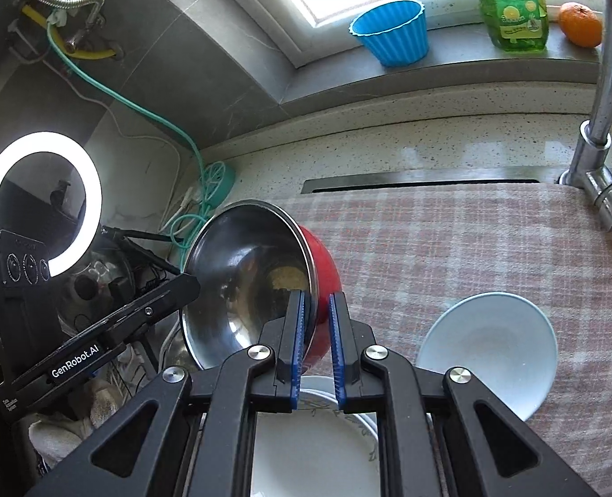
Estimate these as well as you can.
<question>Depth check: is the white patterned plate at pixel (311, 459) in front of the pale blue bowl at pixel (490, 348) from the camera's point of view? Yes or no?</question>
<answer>No</answer>
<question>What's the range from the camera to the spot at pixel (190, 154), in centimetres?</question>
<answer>67.2 centimetres</answer>
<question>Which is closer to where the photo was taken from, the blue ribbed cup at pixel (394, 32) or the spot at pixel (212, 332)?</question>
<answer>The spot at pixel (212, 332)</answer>
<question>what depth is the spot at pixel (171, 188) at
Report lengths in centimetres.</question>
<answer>64.0 centimetres</answer>
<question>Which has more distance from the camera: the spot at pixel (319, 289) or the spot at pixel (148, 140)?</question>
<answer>The spot at pixel (148, 140)</answer>
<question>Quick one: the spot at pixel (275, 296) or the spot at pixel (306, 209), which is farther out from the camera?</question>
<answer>The spot at pixel (306, 209)</answer>
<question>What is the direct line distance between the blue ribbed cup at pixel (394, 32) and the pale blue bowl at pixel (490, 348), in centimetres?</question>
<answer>35.4 centimetres</answer>
